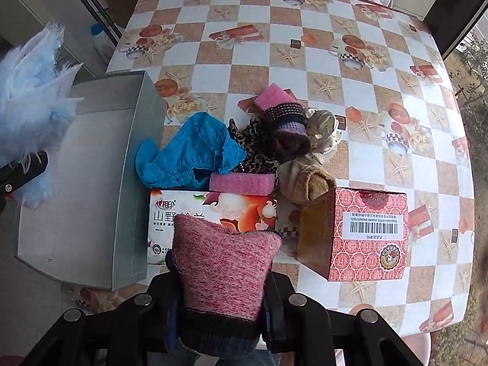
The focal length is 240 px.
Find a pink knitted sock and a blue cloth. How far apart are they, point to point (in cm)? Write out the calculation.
Pink knitted sock: at (222, 265), depth: about 8.4 cm
Blue cloth: at (203, 148), depth: about 28.8 cm
Difference across the image: about 8.4 cm
Depth difference = 28.8 - 8.4 = 20.4 cm
Distance = sqrt(difference across the image^2 + depth difference^2) = sqrt(8.4^2 + 20.4^2) = 22.1 cm
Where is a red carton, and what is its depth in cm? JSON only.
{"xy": [353, 235], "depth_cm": 16.8}
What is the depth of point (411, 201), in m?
0.301
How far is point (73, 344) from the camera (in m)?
0.049
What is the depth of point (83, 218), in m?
0.356
